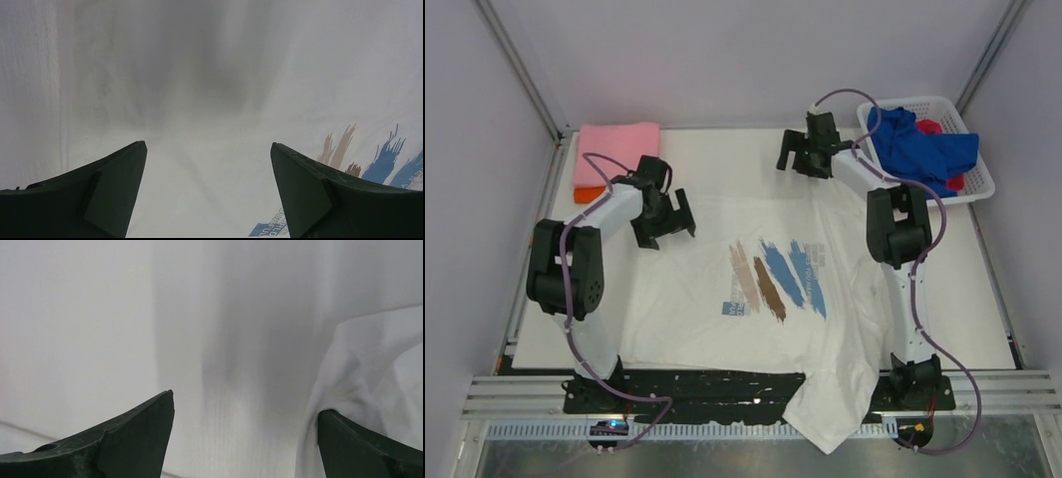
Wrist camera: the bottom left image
Compared with the jaws, the shirt at (x=411, y=373) is off to the right.
The shirt at (x=411, y=373) lies ahead of the gripper tips, along the gripper axis, by 1 centimeter.
